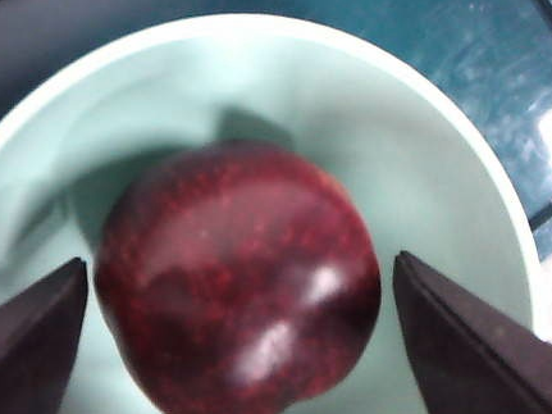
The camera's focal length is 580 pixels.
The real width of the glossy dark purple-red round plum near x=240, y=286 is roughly 0.054 m.
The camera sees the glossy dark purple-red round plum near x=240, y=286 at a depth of 0.105 m.
